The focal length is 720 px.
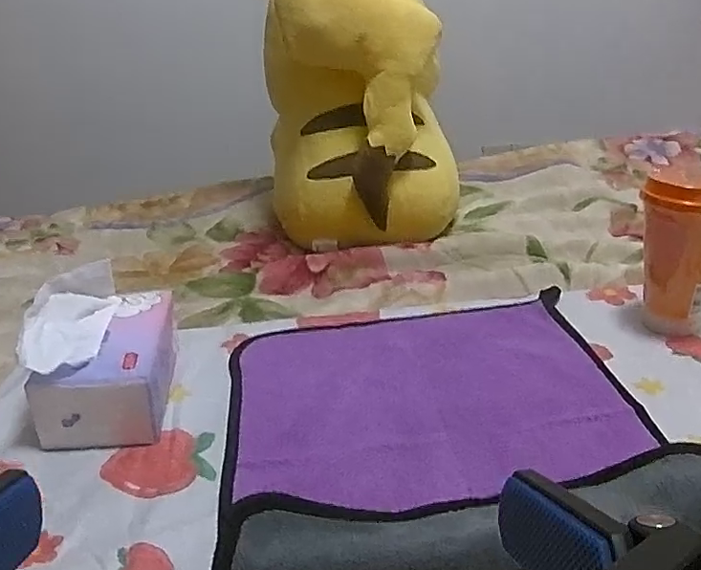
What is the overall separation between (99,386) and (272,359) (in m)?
0.163

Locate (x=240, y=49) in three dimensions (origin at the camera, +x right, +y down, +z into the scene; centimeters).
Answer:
(-27.2, -60.6, 174.1)

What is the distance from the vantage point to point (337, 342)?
2.001 ft

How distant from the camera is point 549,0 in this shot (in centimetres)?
180.8

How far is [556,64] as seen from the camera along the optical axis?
1.883 meters

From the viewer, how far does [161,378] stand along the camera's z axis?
513 mm

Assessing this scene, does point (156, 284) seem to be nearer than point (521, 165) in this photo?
Yes

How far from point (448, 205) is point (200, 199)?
0.405 m

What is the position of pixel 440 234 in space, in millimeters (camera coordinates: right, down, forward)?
(118, -66, 929)

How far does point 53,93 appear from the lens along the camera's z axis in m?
1.700

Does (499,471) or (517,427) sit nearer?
(499,471)

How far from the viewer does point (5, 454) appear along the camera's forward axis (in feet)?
1.522

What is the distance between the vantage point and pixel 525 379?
21.11 inches

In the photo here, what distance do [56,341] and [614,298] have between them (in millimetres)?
510

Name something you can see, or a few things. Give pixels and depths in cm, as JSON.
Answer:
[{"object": "towel", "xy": [421, 405], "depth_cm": 50.9}, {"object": "tissue box", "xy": [102, 383], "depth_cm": 46.1}, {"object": "orange lidded cup", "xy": [683, 252], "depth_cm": 55.8}, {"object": "white strawberry-print cloth", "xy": [172, 540], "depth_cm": 38.6}, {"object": "bed", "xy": [602, 224], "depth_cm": 90.5}, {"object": "yellow plush toy", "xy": [359, 110], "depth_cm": 83.2}]

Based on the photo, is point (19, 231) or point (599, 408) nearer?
point (599, 408)

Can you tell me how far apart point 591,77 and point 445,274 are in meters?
1.408

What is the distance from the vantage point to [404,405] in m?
0.513
